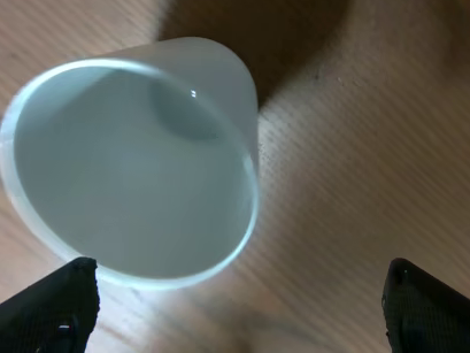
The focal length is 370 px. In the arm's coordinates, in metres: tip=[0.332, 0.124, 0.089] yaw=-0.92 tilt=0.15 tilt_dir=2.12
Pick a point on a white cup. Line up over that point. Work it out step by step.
White cup: pixel (129, 139)
Where the gripper would land: (262, 130)
Offset right in the picture ≈ -0.057 m
Offset up in the picture ≈ 0.003 m
Picture right, in the arm's axes = (cos(yaw), sin(yaw)) = (cos(-0.92), sin(-0.92)) = (0.606, -0.796)
Picture up, in the arm's axes = (-sin(yaw), cos(yaw)) = (0.796, 0.606)
Move = offset right × picture right + offset up × picture up = -0.057 × (0.606, -0.796) + 0.003 × (0.796, 0.606) = (-0.032, 0.047) m
Goal = tip + move = (0.332, 0.124) + (-0.032, 0.047) = (0.300, 0.171) m
Distance to move = √((-0.032)² + 0.047²) = 0.057 m
Lined up before the move (within 0.02 m)? 0.057 ≥ 0.02, so no
